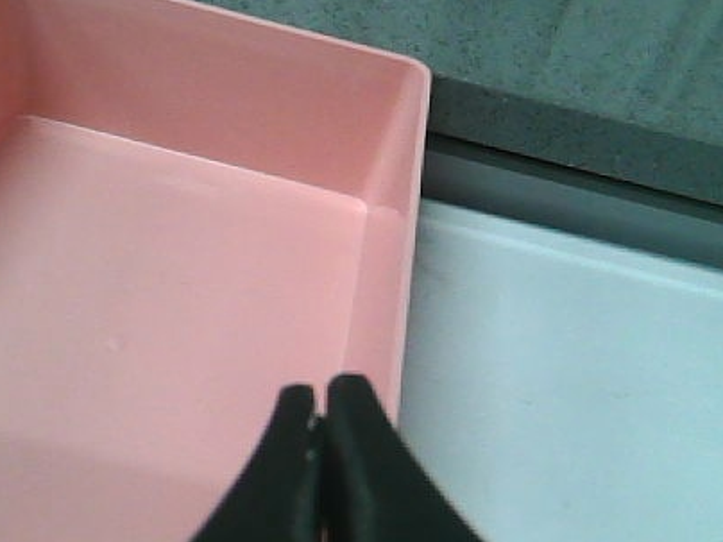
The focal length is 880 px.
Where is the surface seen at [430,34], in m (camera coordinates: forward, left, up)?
(0.519, -0.041, 0.141)

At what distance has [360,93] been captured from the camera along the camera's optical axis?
491 millimetres

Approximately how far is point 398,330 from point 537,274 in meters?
0.21

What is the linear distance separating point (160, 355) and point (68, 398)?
48mm

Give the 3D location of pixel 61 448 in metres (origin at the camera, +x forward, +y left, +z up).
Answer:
(0.383, 0.130, -0.076)

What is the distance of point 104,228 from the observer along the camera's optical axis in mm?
475

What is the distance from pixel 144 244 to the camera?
474 mm

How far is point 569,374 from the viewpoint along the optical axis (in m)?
0.49

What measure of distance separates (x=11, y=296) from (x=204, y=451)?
126 mm

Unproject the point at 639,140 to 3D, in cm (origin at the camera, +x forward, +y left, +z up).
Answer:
(51.1, -15.9, 7.5)

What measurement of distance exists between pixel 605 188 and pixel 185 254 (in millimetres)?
261

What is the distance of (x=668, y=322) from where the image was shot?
1.776 ft

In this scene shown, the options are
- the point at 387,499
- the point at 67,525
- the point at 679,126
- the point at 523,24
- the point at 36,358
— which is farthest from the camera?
the point at 523,24

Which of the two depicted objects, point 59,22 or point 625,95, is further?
point 625,95

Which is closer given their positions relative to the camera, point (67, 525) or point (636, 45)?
point (67, 525)

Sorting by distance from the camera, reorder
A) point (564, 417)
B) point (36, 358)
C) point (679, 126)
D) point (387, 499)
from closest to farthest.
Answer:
point (387, 499) < point (36, 358) < point (564, 417) < point (679, 126)

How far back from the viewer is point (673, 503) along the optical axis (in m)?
0.45

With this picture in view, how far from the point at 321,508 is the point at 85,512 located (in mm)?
307

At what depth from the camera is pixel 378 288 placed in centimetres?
42.0

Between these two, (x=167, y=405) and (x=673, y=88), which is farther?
(x=673, y=88)

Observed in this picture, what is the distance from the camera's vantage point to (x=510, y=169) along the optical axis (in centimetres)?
54.6

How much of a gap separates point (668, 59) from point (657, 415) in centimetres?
22.9

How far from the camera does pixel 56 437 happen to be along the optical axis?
0.39 m
